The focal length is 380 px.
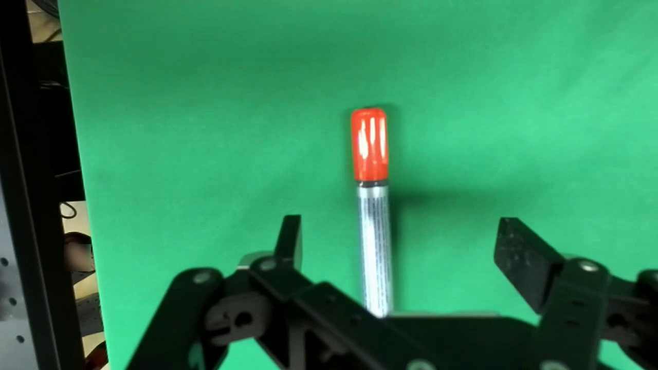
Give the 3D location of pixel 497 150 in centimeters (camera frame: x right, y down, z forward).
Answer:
(8.7, -1.9, 19.7)

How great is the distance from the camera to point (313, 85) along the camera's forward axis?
0.661 ft

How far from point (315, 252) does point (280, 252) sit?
101mm

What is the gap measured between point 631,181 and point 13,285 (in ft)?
1.285

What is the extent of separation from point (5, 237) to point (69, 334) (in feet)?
0.315

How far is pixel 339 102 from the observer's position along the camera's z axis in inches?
7.93

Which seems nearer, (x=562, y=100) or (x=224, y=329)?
(x=224, y=329)

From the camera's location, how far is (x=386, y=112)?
7.83 inches

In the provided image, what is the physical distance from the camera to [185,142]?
22.2cm

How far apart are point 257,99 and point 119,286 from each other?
0.161m

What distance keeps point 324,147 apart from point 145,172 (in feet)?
0.372

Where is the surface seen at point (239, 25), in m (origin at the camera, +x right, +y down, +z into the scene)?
(-0.048, -0.085, 0.199)

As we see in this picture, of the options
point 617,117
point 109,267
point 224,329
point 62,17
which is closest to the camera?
point 224,329

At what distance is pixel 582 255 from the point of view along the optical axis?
0.681 ft

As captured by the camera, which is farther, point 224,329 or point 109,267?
point 109,267

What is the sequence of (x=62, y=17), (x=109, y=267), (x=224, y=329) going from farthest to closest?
(x=109, y=267) → (x=62, y=17) → (x=224, y=329)

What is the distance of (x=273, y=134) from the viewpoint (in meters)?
0.212

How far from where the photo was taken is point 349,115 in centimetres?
20.2

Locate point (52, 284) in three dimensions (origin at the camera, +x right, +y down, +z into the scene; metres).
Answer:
(-0.210, 0.074, 0.285)

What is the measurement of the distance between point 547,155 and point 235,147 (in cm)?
16.9

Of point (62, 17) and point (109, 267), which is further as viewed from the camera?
point (109, 267)

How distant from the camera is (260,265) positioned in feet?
0.375

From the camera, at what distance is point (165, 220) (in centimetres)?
23.8
